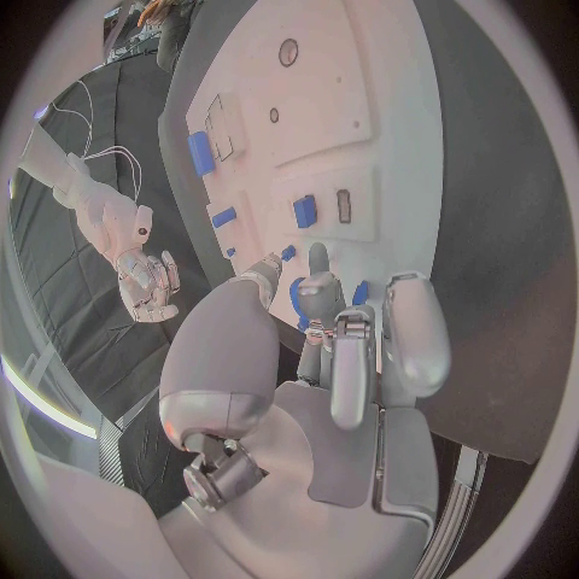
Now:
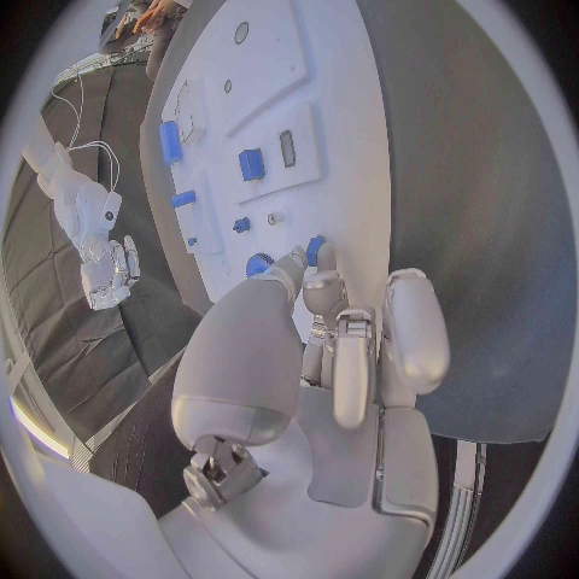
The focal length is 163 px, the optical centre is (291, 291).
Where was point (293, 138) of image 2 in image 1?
[351, 198]
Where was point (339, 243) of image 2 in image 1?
[383, 293]
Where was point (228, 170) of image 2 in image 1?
[275, 201]
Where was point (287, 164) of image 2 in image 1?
[342, 220]
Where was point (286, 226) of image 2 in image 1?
[335, 266]
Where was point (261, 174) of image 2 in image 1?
[314, 220]
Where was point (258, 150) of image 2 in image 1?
[312, 196]
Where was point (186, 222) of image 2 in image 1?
[223, 232]
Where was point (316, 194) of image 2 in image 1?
[367, 251]
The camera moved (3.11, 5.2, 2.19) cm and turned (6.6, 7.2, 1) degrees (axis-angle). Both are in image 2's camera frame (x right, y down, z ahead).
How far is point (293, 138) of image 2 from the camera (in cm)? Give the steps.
Match in image 1: (351, 198)
Lens distortion: too large to triangulate
Estimated depth ≈ 11.0 cm
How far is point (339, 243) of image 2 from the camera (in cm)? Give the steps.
Match in image 1: (383, 293)
Lens distortion: too large to triangulate
Estimated depth ≈ 13.8 cm
